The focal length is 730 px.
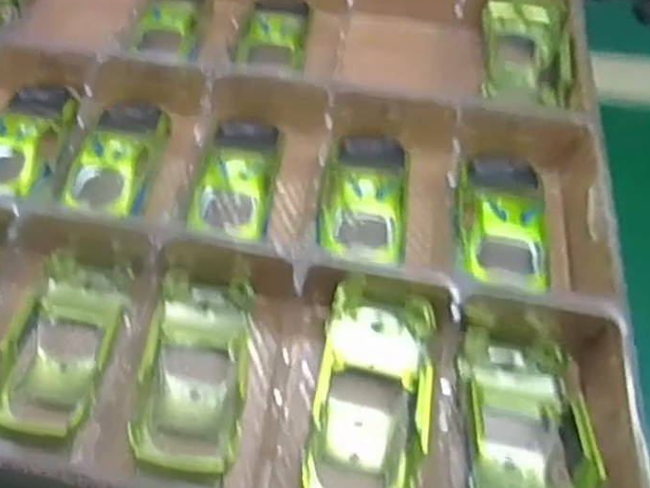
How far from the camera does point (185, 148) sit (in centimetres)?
50.7

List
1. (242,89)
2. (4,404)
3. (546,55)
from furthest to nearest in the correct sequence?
(546,55), (242,89), (4,404)

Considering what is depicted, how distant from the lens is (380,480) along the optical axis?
0.36 metres

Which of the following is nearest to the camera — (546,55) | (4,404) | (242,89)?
(4,404)

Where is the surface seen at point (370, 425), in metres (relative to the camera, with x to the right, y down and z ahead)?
(0.021, 0.094, 0.386)

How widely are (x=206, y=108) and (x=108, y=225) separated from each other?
113 mm

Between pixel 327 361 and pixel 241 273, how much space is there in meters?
0.08

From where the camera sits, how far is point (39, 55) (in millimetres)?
499

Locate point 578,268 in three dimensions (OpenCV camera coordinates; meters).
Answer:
(0.144, 0.016, 0.486)

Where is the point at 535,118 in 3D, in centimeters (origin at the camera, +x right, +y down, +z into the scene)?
(12.6, -7.8, 51.3)

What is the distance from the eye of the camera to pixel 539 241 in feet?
1.50

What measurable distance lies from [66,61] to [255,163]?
0.17 m

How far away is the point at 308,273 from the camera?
0.40 meters

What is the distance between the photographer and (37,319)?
1.245 feet

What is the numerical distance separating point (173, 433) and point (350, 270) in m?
0.13

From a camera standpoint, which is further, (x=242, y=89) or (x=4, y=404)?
(x=242, y=89)

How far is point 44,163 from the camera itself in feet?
1.49

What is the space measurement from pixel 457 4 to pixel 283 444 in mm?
366

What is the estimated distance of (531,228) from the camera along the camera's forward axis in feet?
1.49

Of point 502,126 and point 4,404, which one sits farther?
point 502,126

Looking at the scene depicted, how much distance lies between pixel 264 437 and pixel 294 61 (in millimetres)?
294

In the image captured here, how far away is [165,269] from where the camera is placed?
41.3cm
